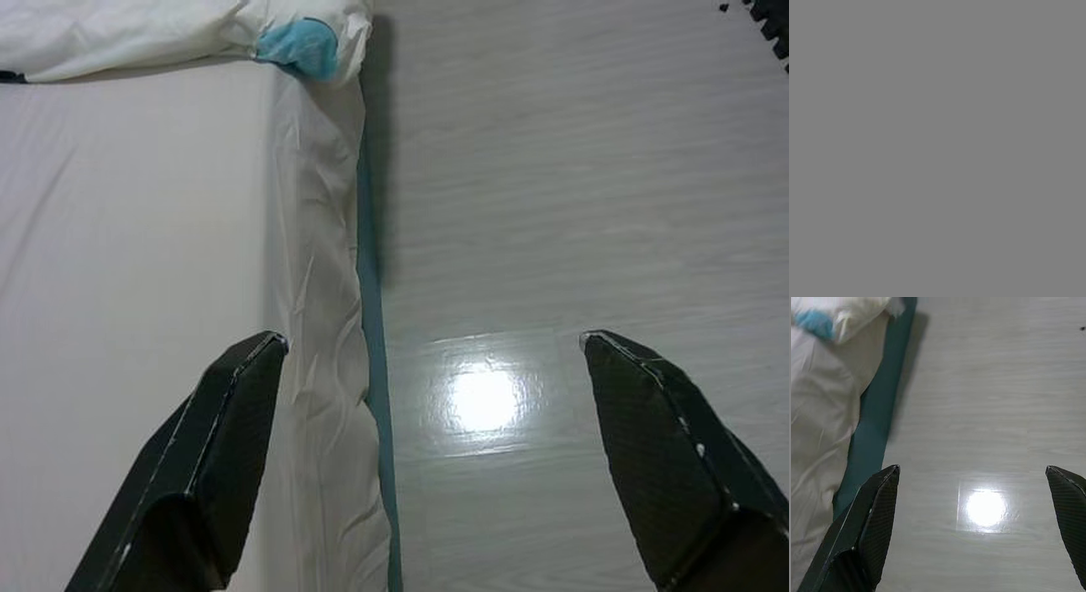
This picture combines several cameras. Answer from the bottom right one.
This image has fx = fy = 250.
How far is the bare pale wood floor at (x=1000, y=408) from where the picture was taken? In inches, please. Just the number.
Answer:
37.4
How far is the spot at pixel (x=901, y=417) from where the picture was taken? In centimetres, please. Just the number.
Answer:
102.6
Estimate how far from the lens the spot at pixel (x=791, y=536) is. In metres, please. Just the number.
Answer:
0.520
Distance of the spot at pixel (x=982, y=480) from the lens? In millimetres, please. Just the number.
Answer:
835
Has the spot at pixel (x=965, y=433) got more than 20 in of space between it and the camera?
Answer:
yep
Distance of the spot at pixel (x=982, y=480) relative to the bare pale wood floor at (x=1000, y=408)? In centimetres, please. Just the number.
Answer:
29.9
